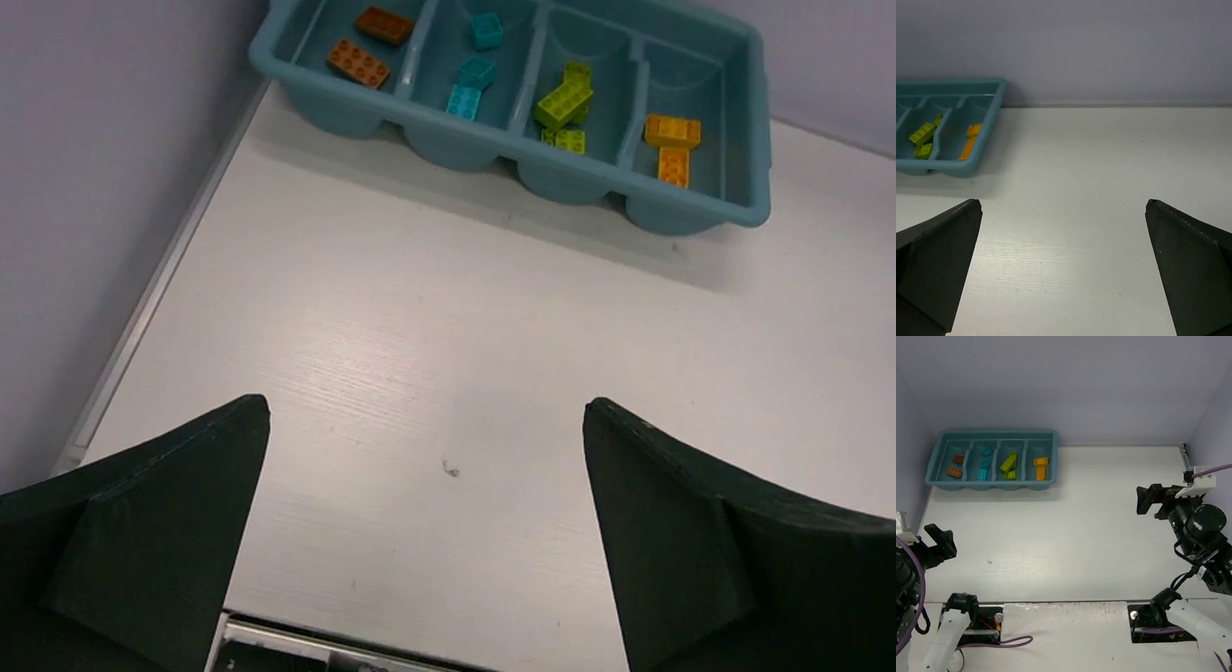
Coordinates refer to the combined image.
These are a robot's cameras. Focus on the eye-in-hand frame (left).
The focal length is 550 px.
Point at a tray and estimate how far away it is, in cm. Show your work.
Position in the image: (757, 127)
Edge pixels: (305, 118), (768, 118)
Size in pixels = 768 - 305 = 463 px
Actual size ~ 48.2 cm
Distance from the camera = focal length * actual size / size in pixels = 550 * 48.2 / 463 = 57.3 cm
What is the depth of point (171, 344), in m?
0.47
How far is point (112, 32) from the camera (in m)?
0.40
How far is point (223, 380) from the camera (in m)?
0.46
